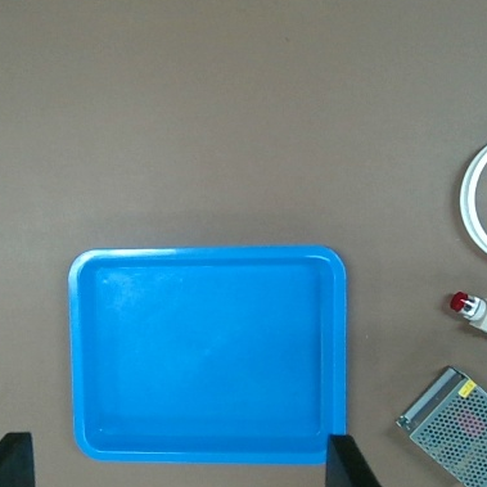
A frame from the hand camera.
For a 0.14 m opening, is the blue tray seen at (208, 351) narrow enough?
no
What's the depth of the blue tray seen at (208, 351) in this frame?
0.631 m
